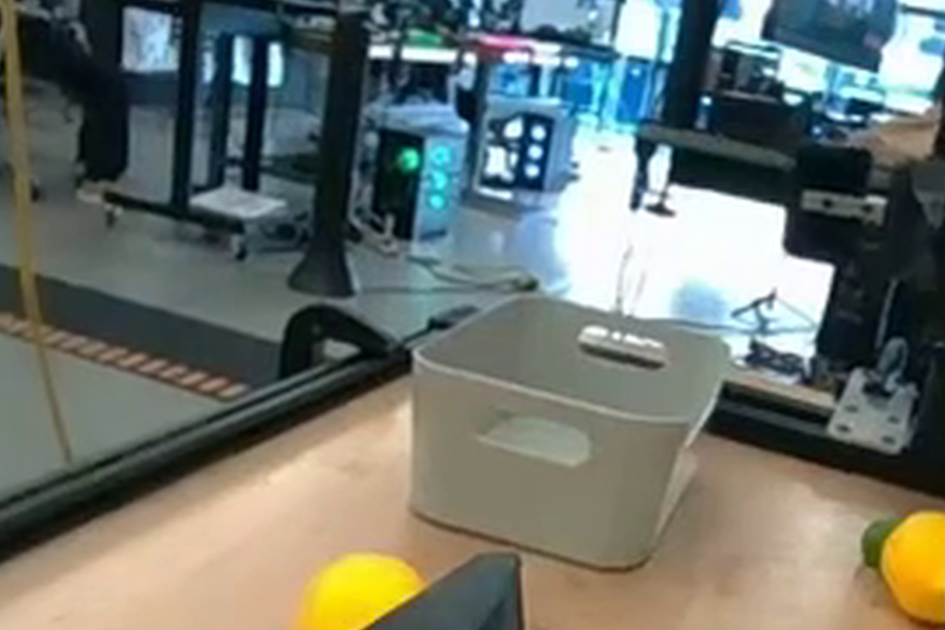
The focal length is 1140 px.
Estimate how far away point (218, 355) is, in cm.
341.1
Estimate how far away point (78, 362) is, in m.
3.132
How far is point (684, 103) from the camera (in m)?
1.483
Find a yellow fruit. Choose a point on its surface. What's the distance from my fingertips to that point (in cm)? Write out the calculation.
Where the fingertips would meet: pixel (741, 625), depth ≈ 11.0 cm
Yellow fruit: pixel (365, 582), depth ≈ 40.2 cm
Forward = object depth - fingertip depth = 40.2 - 11.0 = 29.2 cm
Right of the fingertips ≈ -10.6 cm
Down from the fingertips ≈ 3.6 cm
Straight-line distance = sqrt(forward^2 + right^2 + down^2) = sqrt(29.2^2 + (-10.6)^2 + 3.6^2) = 31.3 cm
